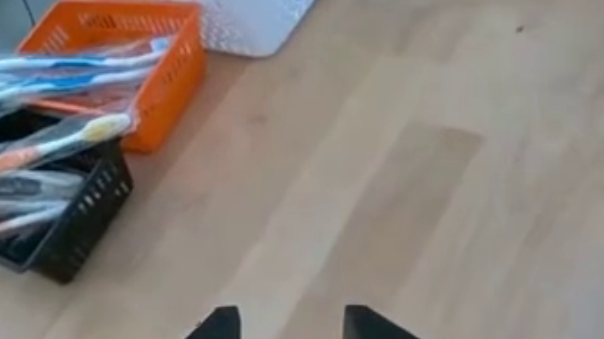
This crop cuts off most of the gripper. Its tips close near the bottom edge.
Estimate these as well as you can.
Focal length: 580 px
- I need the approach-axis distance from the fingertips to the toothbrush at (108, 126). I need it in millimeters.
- 265 mm more.
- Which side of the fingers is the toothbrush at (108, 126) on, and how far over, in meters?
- I'd say 0.090 m left.
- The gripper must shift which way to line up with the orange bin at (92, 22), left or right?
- Should be left.
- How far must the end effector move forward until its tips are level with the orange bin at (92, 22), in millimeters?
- It's 426 mm.
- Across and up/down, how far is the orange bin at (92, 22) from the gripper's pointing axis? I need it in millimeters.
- Shift 133 mm left and 49 mm up.
